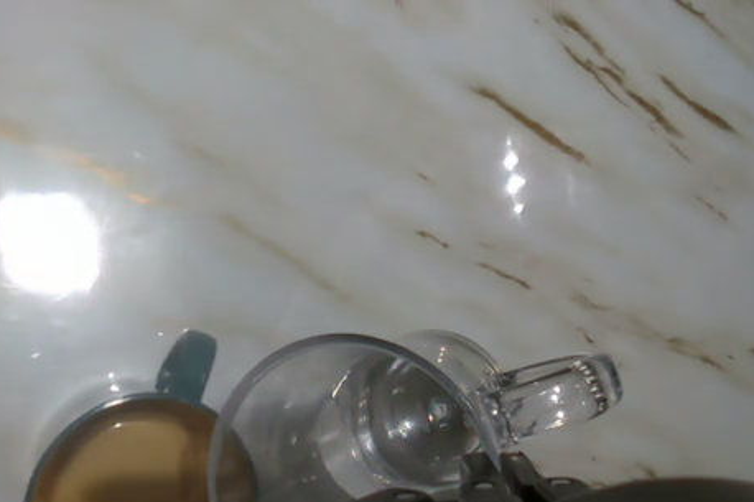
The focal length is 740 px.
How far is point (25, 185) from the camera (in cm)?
36.2
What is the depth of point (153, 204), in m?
0.382
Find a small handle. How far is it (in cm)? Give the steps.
Pixel: (183, 377)
Opposite edges: (176, 397), (198, 331)
Apparent size = sqrt((198 - 176)^2 + (397 - 331)^2) = 70 px
Physical size: about 3.0 cm
Distance = focal length * physical size / apparent size = 740 * 3.0 / 70 = 31.7 cm
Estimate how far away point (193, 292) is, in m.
0.387
